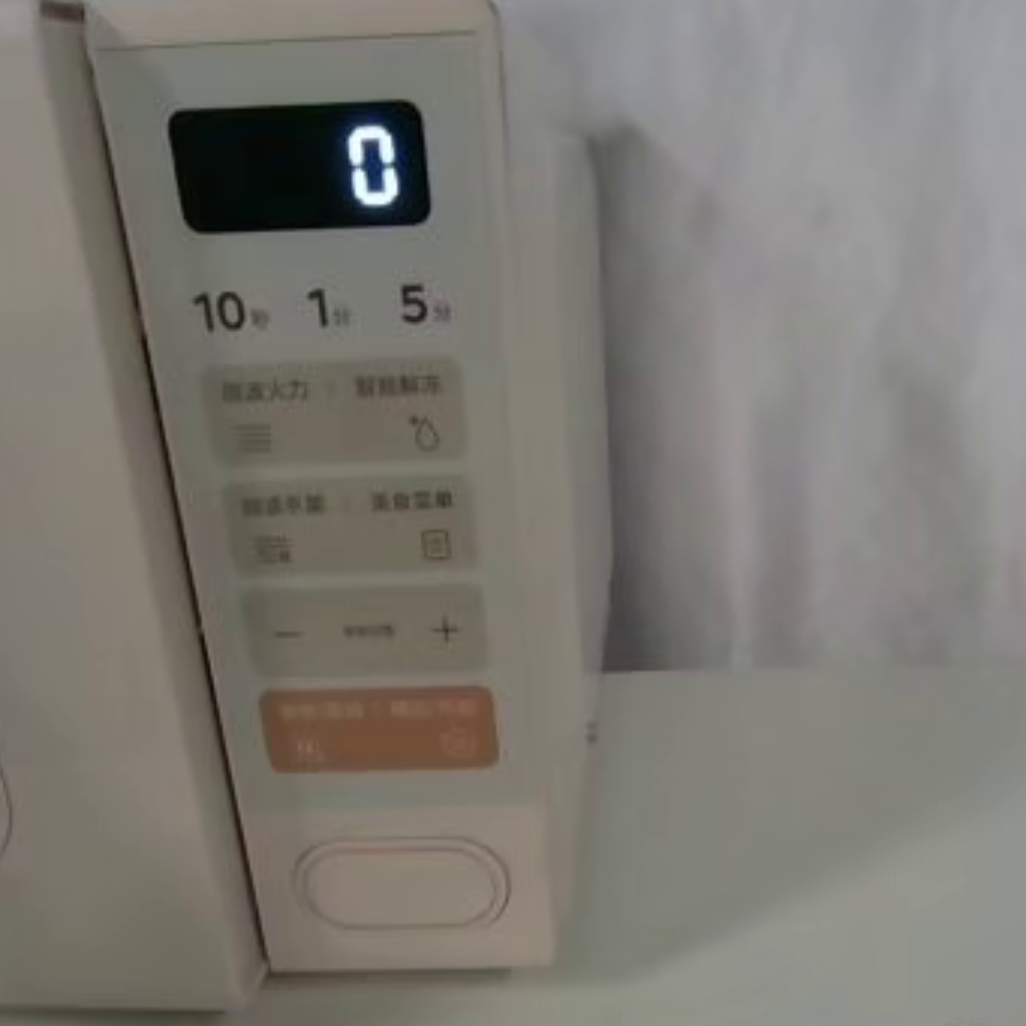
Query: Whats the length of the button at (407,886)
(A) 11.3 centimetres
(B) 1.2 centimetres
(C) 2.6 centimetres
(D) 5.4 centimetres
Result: D
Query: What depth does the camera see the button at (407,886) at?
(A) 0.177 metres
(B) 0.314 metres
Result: B
